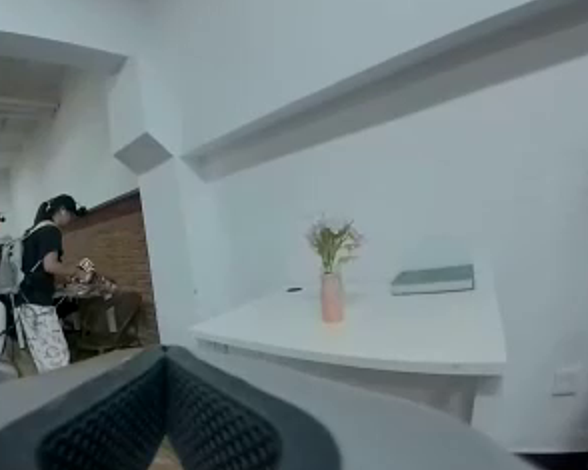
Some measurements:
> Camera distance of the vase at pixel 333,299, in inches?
The camera is 34.2 in from the vase at pixel 333,299.
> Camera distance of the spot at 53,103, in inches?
The camera is 103.4 in from the spot at 53,103.
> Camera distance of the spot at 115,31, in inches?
The camera is 51.4 in from the spot at 115,31.
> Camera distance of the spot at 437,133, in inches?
The camera is 42.0 in from the spot at 437,133.
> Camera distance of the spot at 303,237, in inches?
The camera is 54.7 in from the spot at 303,237.
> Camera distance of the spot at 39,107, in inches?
The camera is 99.1 in from the spot at 39,107.
